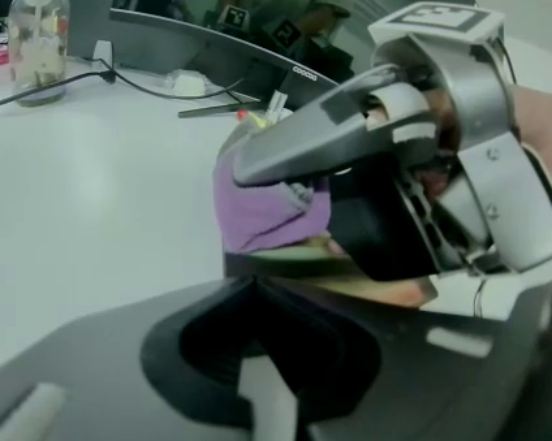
Distance of pixel 70,180 from the lens (m)? Answer: 0.099m.
If I'm looking through this camera, how far away is pixel 414,53 (m)? Answer: It's roughly 0.080m from the lens.
What is the distance between the camera and pixel 384,68 (m)? Answer: Approximately 0.090m.
Between pixel 102,111 and pixel 288,202, which is at greater depth? Answer: The farther one is pixel 102,111.
